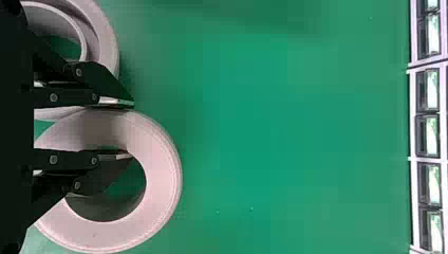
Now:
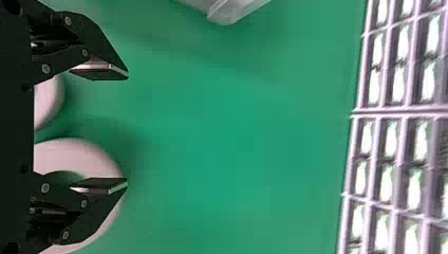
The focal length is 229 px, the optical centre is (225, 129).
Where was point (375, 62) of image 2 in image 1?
[430, 6]
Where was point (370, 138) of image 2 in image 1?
[436, 90]
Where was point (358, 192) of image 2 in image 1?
[430, 152]
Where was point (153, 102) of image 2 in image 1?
[206, 71]
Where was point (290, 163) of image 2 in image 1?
[350, 128]
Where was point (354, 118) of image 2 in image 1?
[410, 73]
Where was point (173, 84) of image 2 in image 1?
[223, 51]
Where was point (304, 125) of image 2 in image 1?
[359, 85]
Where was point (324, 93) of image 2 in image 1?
[375, 50]
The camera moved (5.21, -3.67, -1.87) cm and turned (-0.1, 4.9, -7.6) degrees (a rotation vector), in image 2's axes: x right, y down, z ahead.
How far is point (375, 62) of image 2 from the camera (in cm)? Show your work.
Match in image 1: (430, 6)
Lens distortion: small
With the camera's turn undone = (430, 6) rotated by (0.1, -4.9, 7.6) degrees = (410, 39)
Parallax in x = 410 - 375 = 35 px
Pixels from centre = 410 - 225 = 185 px
Depth = (focal length × move right - pixels from centre × move ahead) / parallax = (229 × 5.21 - 185 × (-1.87)) / 35 = (1193.09 - (-345.95)) / 35 = 1539.04 / 35 = 44.0 cm
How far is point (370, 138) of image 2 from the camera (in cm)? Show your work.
Match in image 1: (436, 90)
Lens distortion: small
With the camera's turn undone = (436, 90) rotated by (0.1, -4.9, 7.6) degrees = (405, 117)
Parallax in x = 405 - 370 = 35 px
Pixels from centre = 405 - 225 = 180 px
Depth = (focal length × move right - pixels from centre × move ahead) / parallax = (229 × 5.21 - 180 × (-1.87)) / 35 = (1193.09 - (-336.6)) / 35 = 1529.69 / 35 = 43.7 cm
